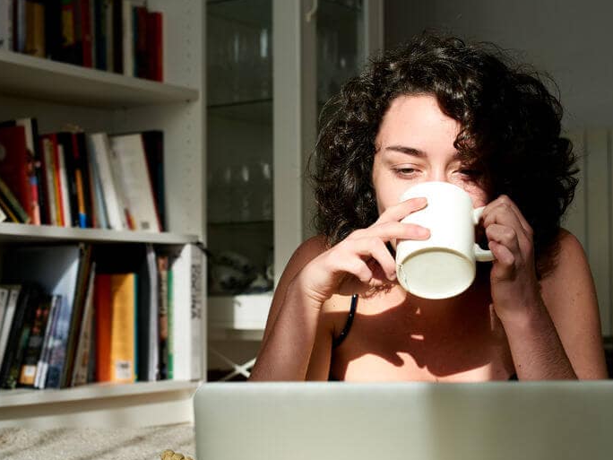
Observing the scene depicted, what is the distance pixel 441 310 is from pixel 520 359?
0.64 feet

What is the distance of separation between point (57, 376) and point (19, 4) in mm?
855

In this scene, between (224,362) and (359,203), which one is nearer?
(359,203)

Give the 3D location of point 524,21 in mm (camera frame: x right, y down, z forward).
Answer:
(992, -950, 4289)

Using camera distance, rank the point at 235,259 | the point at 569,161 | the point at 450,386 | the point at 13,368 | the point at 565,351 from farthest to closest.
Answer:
1. the point at 235,259
2. the point at 13,368
3. the point at 569,161
4. the point at 565,351
5. the point at 450,386

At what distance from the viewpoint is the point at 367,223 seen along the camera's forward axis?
112 centimetres

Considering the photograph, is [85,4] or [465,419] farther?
[85,4]

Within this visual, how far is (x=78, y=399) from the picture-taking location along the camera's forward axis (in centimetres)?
219

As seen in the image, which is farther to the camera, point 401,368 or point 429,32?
point 429,32

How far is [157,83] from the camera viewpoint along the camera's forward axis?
2.39 metres

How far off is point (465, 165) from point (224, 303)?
5.70 ft

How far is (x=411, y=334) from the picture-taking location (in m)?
1.02

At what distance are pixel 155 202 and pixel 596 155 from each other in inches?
90.9

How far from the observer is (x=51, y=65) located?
2136 millimetres

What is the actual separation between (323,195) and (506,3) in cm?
343

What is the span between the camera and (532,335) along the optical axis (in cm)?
84

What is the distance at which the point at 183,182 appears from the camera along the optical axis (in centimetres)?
249

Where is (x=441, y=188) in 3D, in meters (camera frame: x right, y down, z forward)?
(0.11, -0.03, 0.77)

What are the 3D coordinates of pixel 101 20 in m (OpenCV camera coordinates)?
(-0.52, -0.53, 2.38)

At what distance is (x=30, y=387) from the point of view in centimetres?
212

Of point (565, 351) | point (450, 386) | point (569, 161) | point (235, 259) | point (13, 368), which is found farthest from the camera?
point (235, 259)

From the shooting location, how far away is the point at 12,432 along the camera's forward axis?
55.8 inches

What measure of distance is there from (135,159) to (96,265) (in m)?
0.30
